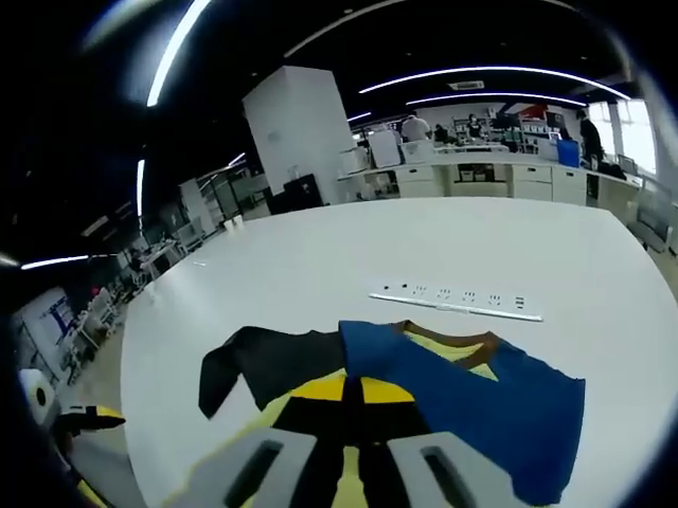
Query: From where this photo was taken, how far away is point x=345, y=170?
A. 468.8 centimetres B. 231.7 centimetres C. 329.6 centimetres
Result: B
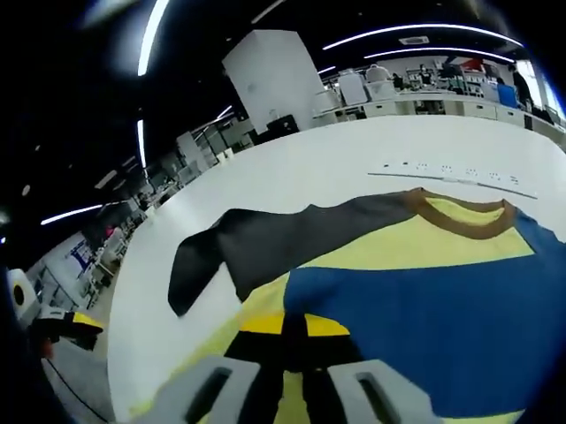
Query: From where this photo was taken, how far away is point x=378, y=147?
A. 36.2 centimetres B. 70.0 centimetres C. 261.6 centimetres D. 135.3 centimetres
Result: A
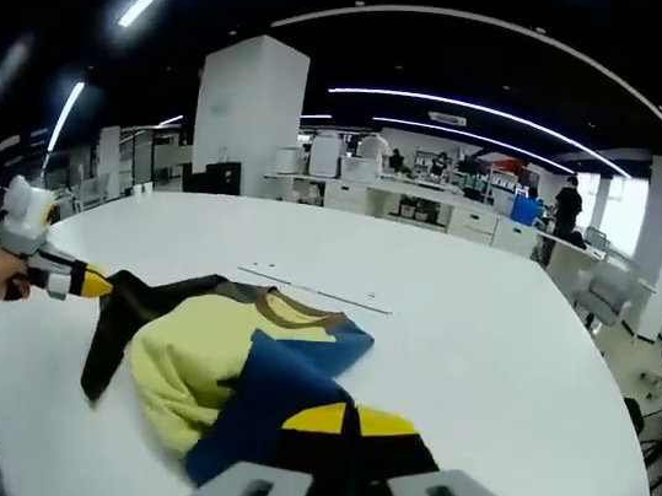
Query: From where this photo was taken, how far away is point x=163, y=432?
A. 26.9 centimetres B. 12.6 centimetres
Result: B
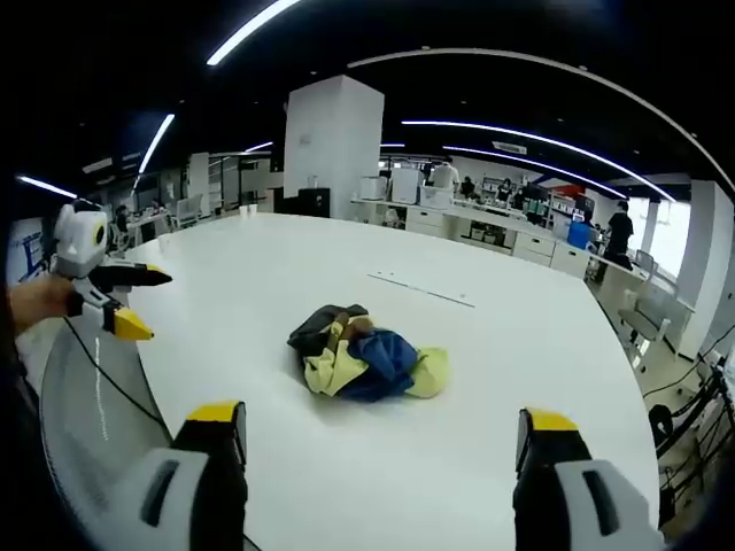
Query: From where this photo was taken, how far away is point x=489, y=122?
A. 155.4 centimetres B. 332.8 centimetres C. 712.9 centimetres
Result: B
